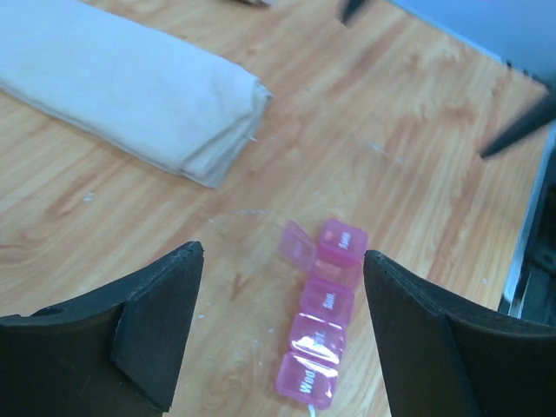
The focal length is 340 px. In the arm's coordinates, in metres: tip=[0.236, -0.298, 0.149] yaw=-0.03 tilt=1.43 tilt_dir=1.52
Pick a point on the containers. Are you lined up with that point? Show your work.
Containers: pixel (326, 326)
Spot straight below the gripper: (254, 325)
Offset right in the picture ≈ 0.051 m
Offset up in the picture ≈ -0.002 m
Picture right, in the arm's axes = (cos(yaw), sin(yaw)) = (cos(-0.03), sin(-0.03)) = (1.000, -0.030)
Picture up, in the arm's axes = (-sin(yaw), cos(yaw)) = (0.030, 1.000)
Move = offset right × picture right + offset up × picture up = 0.051 × (1.000, -0.030) + (-0.002) × (0.030, 1.000) = (0.051, -0.004) m
Goal = tip + move = (0.236, -0.298) + (0.051, -0.004) = (0.287, -0.302) m
Distance to move = √(0.051² + (-0.004)²) = 0.051 m
Lined up (within 0.02 m)? 0.051 ≥ 0.02, so no
